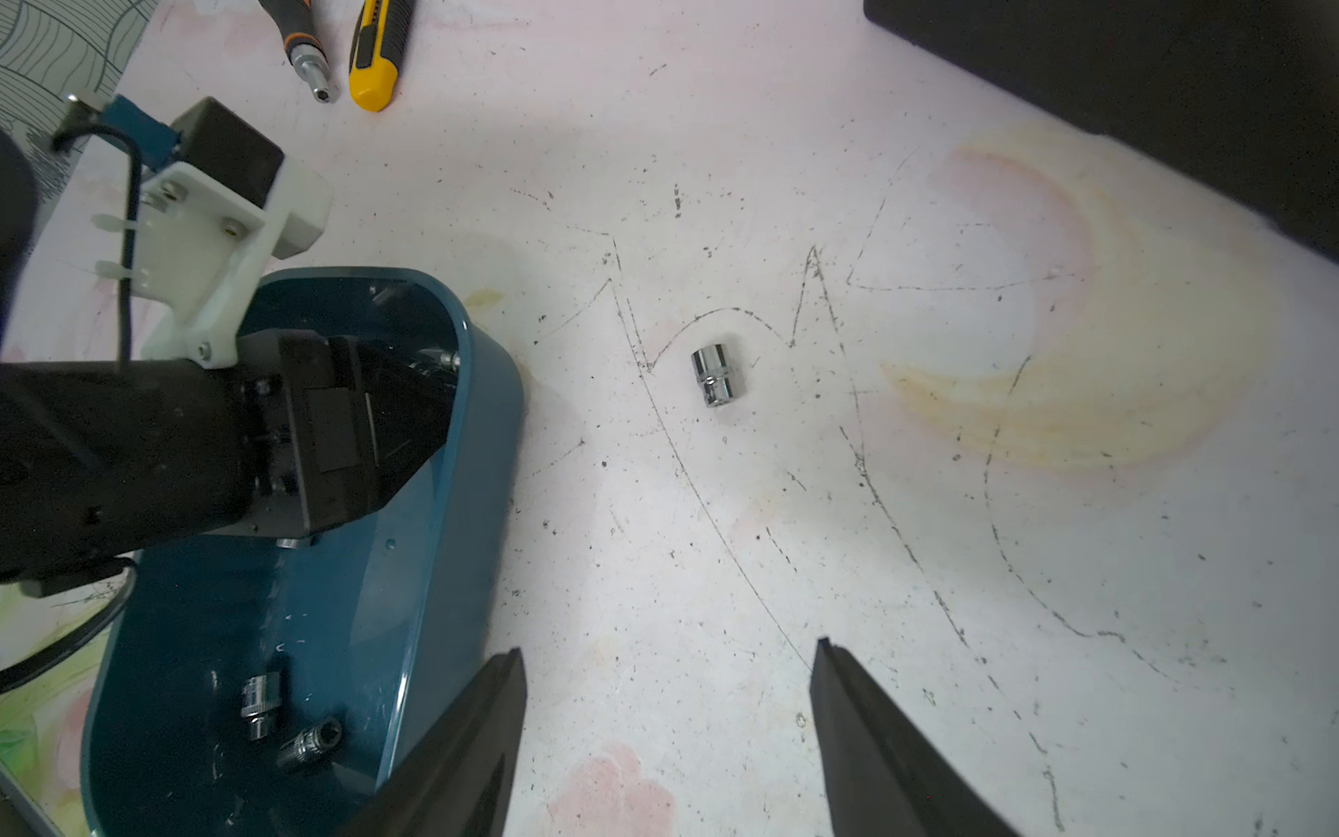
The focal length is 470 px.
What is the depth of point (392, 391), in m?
0.203
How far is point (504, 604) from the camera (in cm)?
24.0
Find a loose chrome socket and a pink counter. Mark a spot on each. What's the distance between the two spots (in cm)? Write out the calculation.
Loose chrome socket: at (716, 376), depth ~ 21.8 cm
Pink counter: at (942, 508), depth ~ 19.8 cm
Gap across the image ~ 10.8 cm
Depth gap = 21.8 - 19.8 = 2.0 cm
Distance = sqrt(gap across the image**2 + depth gap**2) = sqrt(10.8**2 + 2.0**2) = 11.0 cm
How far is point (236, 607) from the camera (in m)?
0.257
